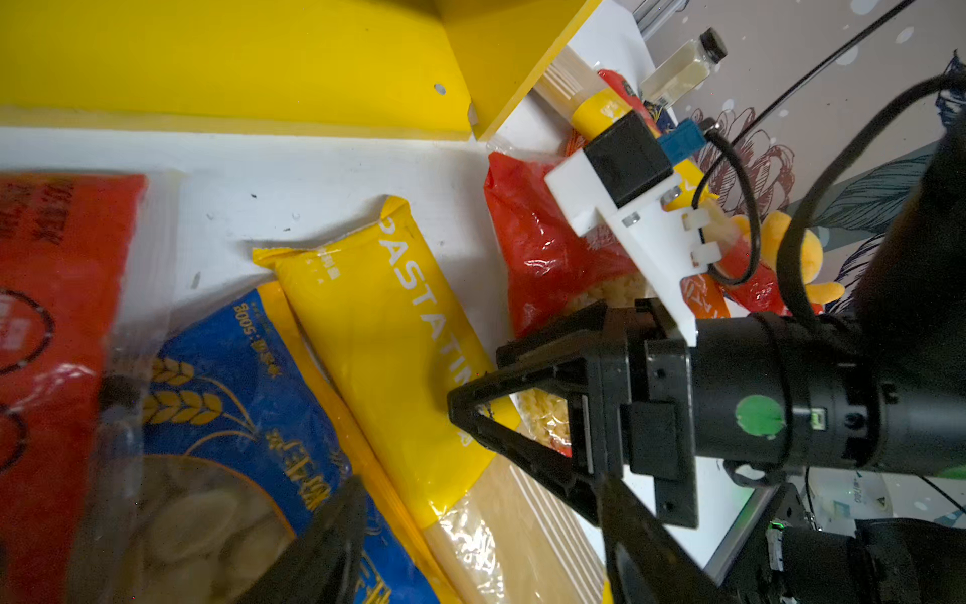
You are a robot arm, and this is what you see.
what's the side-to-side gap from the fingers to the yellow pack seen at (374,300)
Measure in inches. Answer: The off-center distance of the yellow pack seen at (374,300) from the gripper centerline is 2.2 inches to the left.
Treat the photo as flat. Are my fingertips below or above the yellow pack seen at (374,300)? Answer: The fingertips appear below the yellow pack seen at (374,300) in the photo.
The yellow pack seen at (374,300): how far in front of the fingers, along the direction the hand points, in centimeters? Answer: In the pointing direction, the distance still to close between the jaws and the yellow pack seen at (374,300) is 9.5 centimeters.
